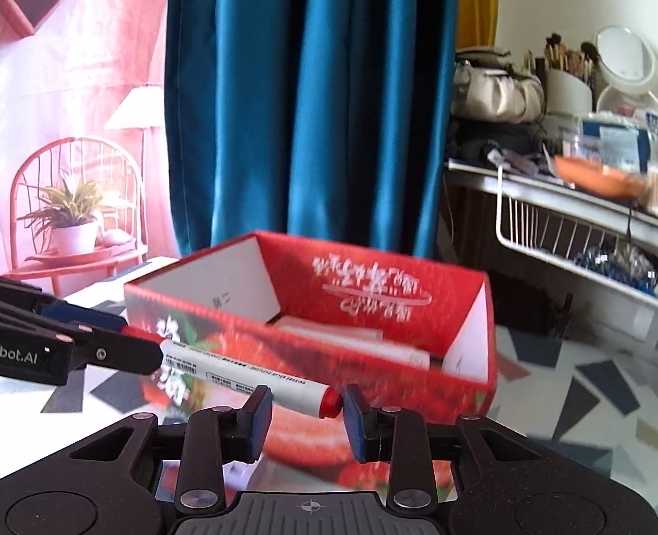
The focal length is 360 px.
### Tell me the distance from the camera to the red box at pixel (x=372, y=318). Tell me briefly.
Close to 17.4 in.

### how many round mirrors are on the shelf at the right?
There is one round mirror.

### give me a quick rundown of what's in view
A black gripper is in the foreground, with another black robot arm reaching in from the left and a marker held between them. Behind that is an open cardboard box on a table with a geometric pattern. The background has a curtain, a pinkish backdrop showing a chair and lamp, and a cluttered shelf on the right.

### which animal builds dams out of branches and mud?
The beaver

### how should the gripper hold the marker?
Grip it gently across the barrel and keep it level so it doesn't roll out of the jaws.

